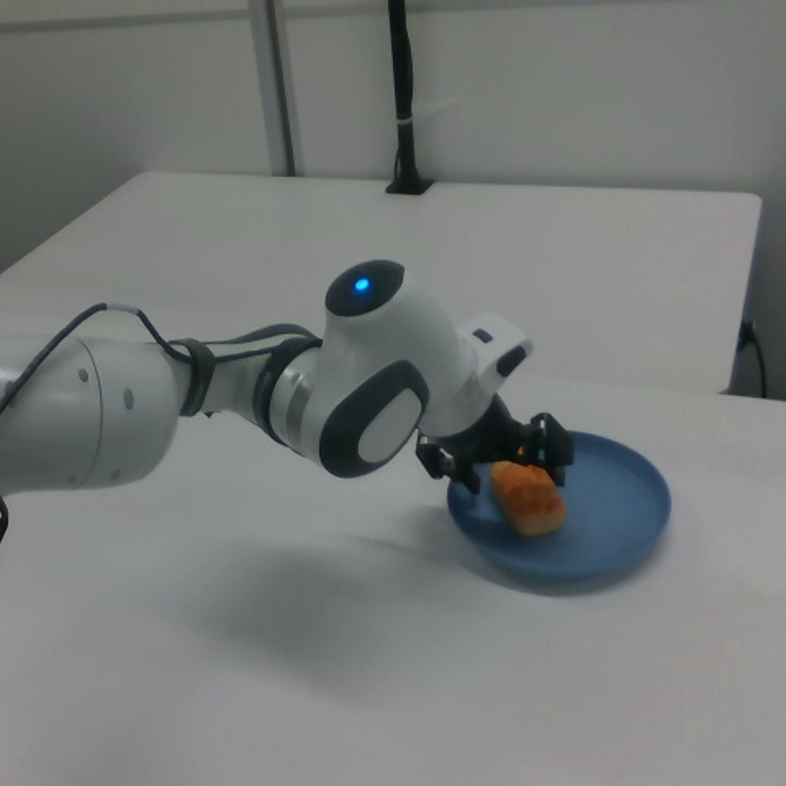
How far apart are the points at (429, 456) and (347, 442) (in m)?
0.228
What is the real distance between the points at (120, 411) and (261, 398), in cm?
22.6
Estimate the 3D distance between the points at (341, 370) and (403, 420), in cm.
6.8
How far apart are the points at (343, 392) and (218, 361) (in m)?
0.116
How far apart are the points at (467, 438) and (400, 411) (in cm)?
13.2
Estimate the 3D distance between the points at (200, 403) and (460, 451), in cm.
25.9
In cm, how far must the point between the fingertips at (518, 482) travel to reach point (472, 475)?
4.8
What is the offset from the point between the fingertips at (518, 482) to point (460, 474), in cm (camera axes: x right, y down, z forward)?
-6.3, -1.0, -1.5
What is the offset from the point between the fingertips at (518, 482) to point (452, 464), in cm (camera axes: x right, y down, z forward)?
-6.9, -1.9, -0.4
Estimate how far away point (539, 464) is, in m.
0.980
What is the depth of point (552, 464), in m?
0.976
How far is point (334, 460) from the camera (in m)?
0.818
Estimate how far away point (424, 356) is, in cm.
82.8
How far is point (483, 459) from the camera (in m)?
0.995
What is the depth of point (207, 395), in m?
0.855
